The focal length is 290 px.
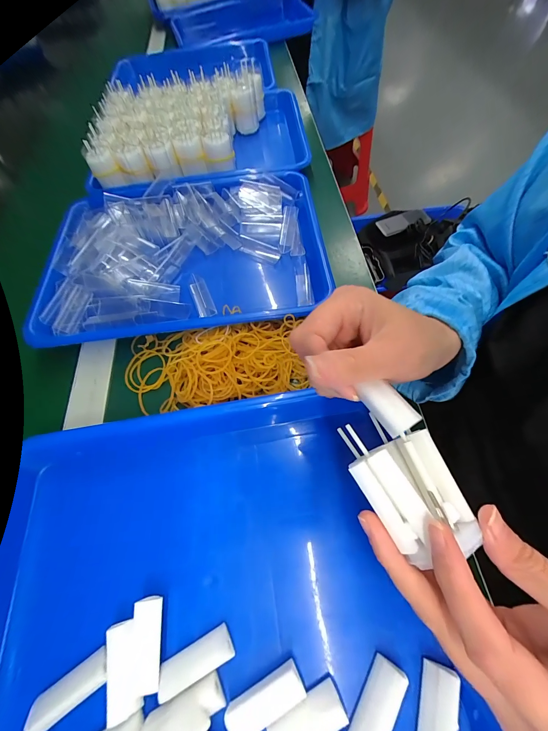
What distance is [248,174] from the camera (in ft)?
1.314

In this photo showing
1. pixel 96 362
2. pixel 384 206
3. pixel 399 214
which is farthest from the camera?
pixel 384 206

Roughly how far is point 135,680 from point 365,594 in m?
0.154

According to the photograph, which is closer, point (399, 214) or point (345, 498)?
point (345, 498)

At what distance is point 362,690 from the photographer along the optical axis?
17.8cm

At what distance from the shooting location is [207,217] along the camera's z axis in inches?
14.48

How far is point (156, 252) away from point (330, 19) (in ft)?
3.190

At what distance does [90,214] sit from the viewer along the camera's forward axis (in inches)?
14.79

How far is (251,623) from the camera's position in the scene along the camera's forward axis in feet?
0.650

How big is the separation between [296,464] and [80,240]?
0.376 m

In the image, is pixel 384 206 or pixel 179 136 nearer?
pixel 179 136

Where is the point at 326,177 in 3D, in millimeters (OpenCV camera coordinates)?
(135, -488, 756)

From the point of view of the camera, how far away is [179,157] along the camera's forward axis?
16.31 inches

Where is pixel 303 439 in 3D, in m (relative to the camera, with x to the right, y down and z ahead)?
(0.026, 0.064, 0.253)

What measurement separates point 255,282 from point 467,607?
316 millimetres

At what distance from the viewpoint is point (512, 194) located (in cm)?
24.6

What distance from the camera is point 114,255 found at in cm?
33.7

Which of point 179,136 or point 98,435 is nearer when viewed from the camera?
point 98,435

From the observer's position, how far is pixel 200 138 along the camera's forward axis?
39.1 cm

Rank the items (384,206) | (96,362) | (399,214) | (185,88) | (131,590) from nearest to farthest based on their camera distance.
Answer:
(131,590)
(96,362)
(185,88)
(399,214)
(384,206)

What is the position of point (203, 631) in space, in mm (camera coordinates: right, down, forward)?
(-48, 179, 196)

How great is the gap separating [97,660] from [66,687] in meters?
0.019

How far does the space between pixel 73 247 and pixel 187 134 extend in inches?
8.34
